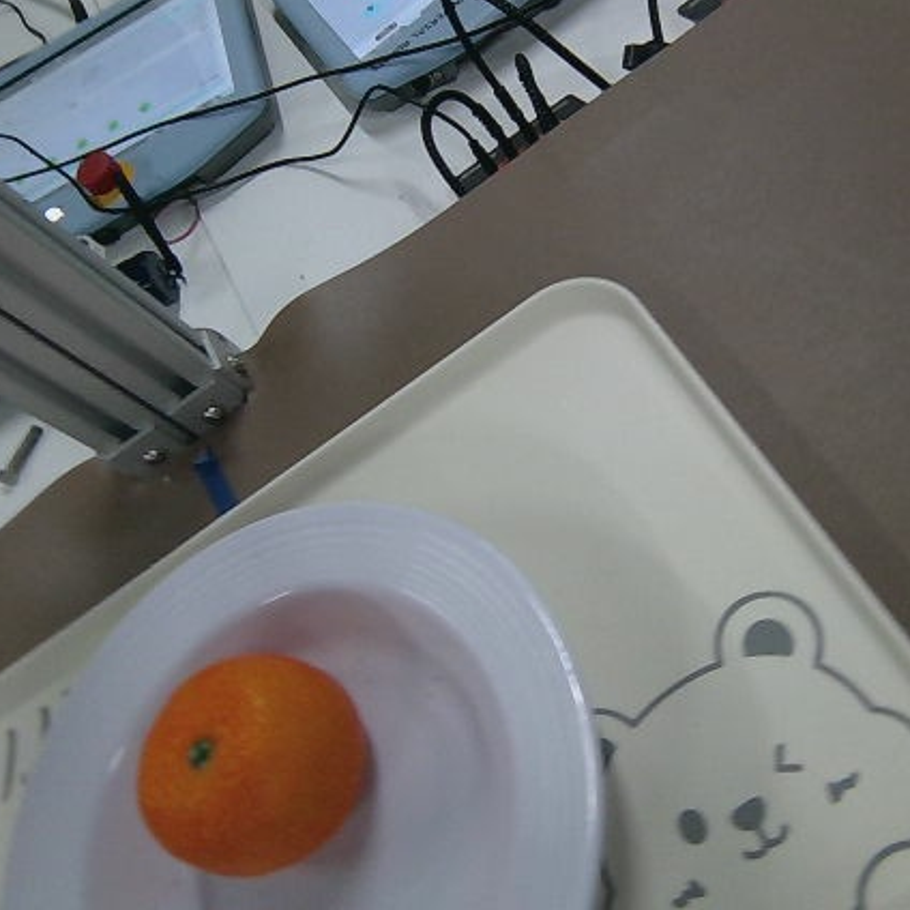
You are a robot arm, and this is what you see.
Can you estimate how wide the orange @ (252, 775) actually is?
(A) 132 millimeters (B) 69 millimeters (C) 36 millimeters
(B) 69 millimeters
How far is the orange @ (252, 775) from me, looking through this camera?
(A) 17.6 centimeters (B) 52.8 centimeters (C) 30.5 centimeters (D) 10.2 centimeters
(C) 30.5 centimeters
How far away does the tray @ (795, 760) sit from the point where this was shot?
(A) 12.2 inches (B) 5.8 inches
(A) 12.2 inches
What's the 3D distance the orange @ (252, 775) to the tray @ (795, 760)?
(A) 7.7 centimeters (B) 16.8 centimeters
(B) 16.8 centimeters
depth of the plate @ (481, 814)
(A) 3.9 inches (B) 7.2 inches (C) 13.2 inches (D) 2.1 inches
(C) 13.2 inches
